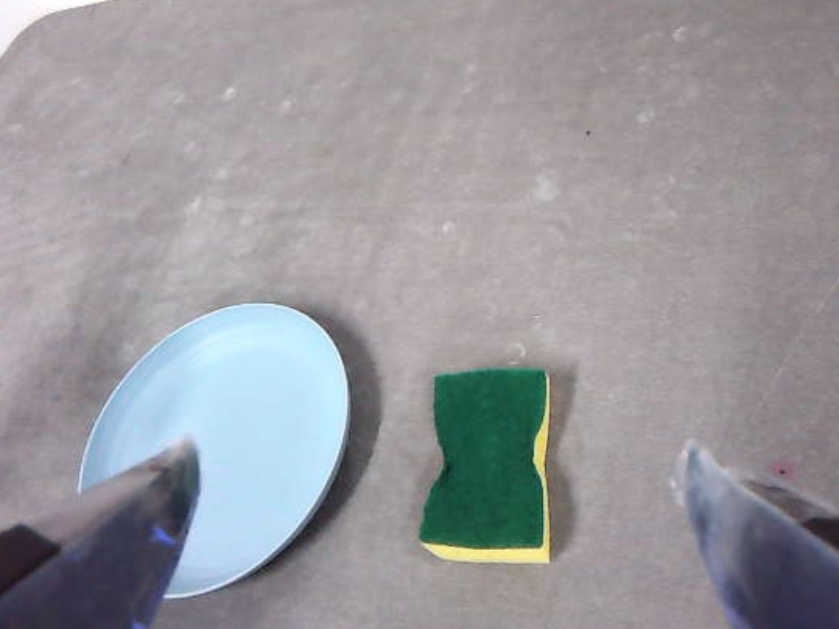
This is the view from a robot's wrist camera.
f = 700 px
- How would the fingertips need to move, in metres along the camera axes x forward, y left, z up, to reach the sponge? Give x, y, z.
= (0.225, -0.021, -0.071)
